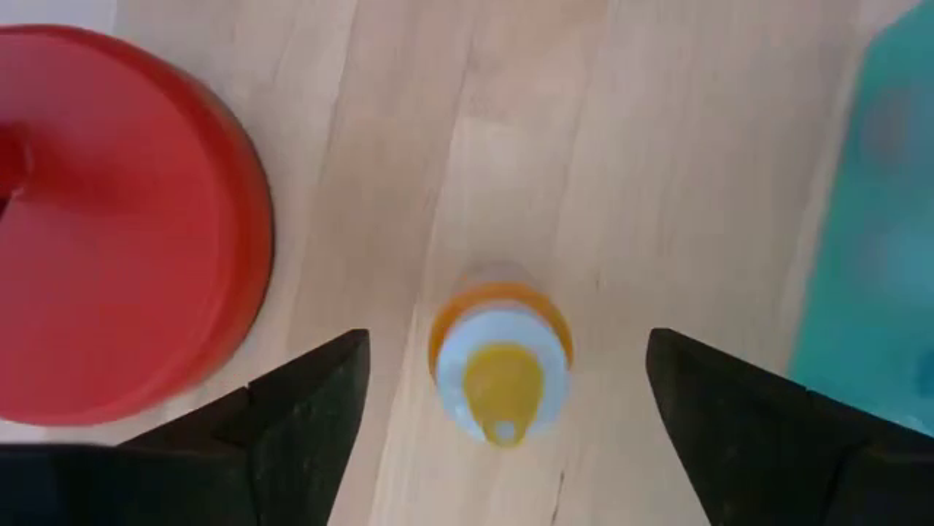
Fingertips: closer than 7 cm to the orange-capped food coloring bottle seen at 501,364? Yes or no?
yes
